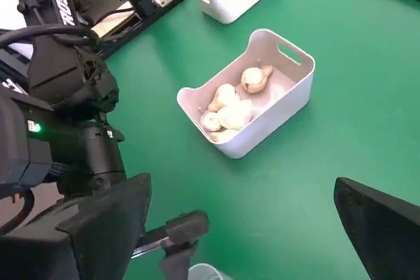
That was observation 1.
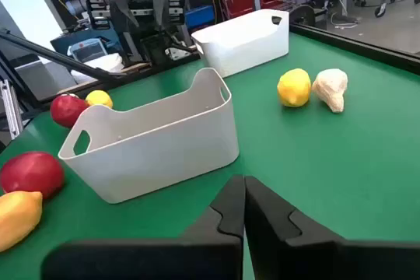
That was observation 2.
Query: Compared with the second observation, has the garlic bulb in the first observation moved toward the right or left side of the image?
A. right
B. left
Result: B.
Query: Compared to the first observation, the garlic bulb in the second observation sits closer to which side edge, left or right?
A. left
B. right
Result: B.
